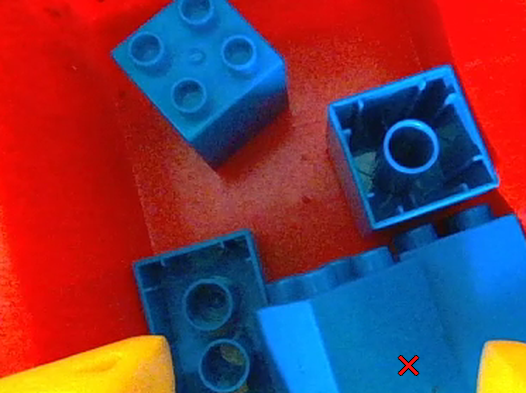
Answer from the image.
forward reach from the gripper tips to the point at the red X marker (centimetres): 2.0
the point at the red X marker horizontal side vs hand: right
